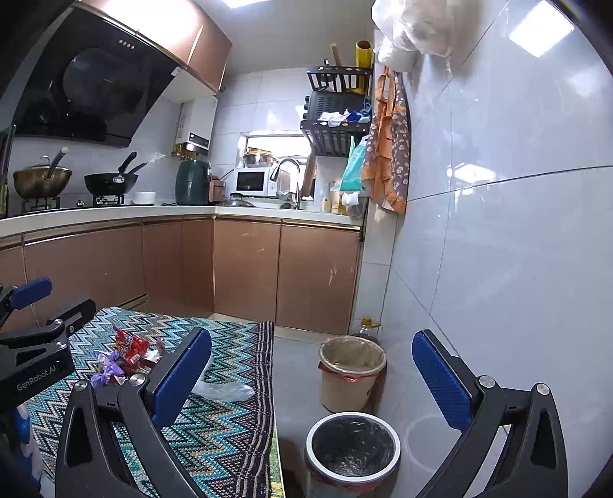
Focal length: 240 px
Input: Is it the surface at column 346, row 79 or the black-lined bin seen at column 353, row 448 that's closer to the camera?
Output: black-lined bin seen at column 353, row 448
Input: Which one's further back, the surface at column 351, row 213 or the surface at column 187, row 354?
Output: surface at column 351, row 213
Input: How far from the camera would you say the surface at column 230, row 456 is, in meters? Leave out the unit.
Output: 0.240
